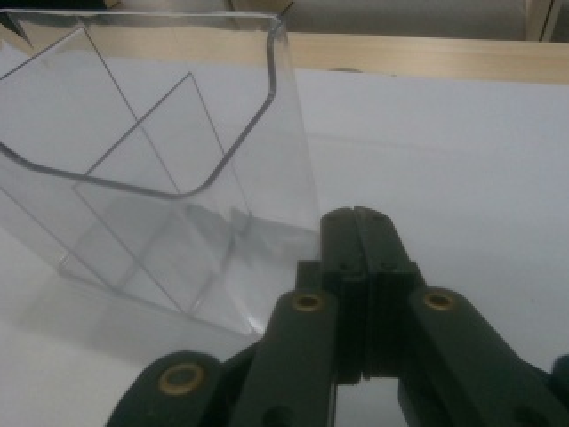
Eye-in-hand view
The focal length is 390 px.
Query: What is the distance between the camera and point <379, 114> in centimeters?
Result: It's about 23.6 centimetres away.
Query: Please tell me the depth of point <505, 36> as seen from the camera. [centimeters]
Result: About 149.3 centimetres.
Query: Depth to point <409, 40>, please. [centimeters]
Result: Approximately 33.6 centimetres.
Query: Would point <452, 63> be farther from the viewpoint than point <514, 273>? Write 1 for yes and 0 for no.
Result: 1
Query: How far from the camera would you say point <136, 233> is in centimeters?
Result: Roughly 10.3 centimetres.
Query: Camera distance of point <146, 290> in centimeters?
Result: About 16.7 centimetres.
